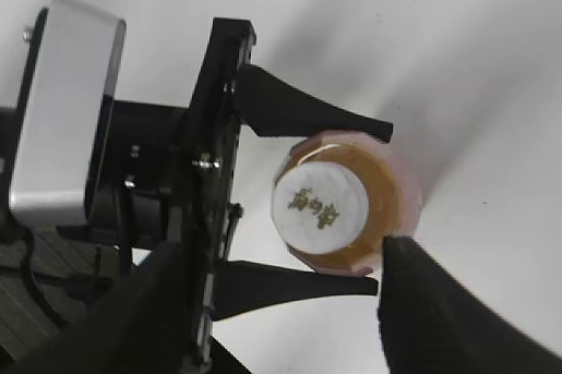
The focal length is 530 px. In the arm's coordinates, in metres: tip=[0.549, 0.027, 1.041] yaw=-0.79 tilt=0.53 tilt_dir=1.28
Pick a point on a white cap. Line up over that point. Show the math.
White cap: pixel (320, 197)
Where the gripper would land: (323, 252)
Gap right in the image ~ -0.001 m
Gap up in the image ~ 0.016 m
Image right, in the arm's axes = (cos(yaw), sin(yaw)) = (cos(-0.79), sin(-0.79)) = (0.704, -0.710)
Image up, in the arm's axes = (-sin(yaw), cos(yaw)) = (0.710, 0.704)
Move = gap right * image right + gap up * image up = -0.001 * (0.704, -0.710) + 0.016 * (0.710, 0.704) = (0.011, 0.012) m
New position = tip + move = (0.549, 0.027) + (0.011, 0.012) = (0.560, 0.039) m
Length of the move = sqrt(0.011**2 + 0.012**2) = 0.016 m
Lined up before moving (within 0.02 m)? 0.016 < 0.02, so yes
